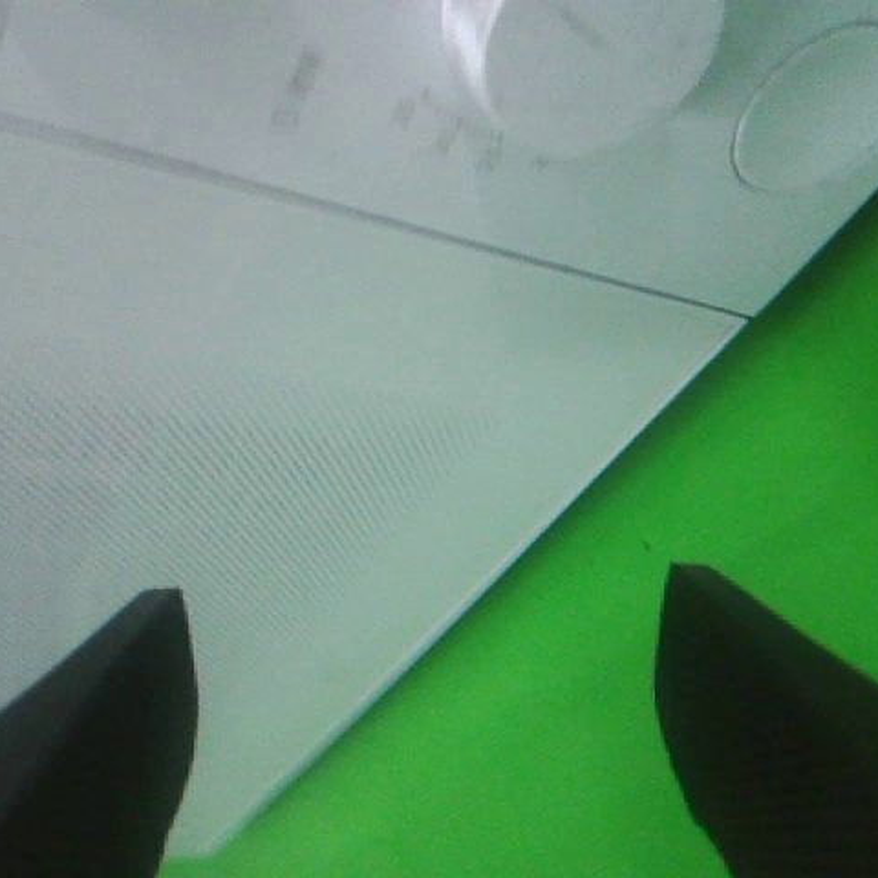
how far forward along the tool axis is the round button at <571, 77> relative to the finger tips approx. 2.6 centimeters
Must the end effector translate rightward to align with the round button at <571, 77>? yes
